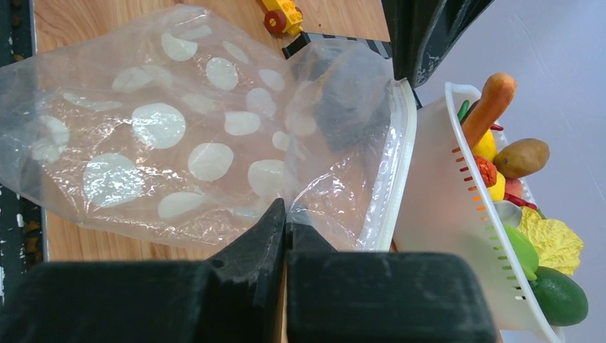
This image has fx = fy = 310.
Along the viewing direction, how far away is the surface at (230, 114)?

25.9 cm

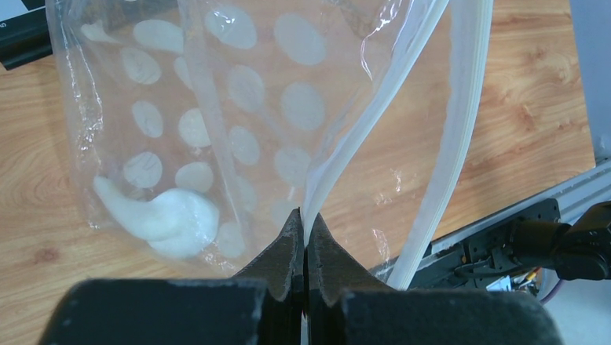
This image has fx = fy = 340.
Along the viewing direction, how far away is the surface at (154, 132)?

28.4 cm

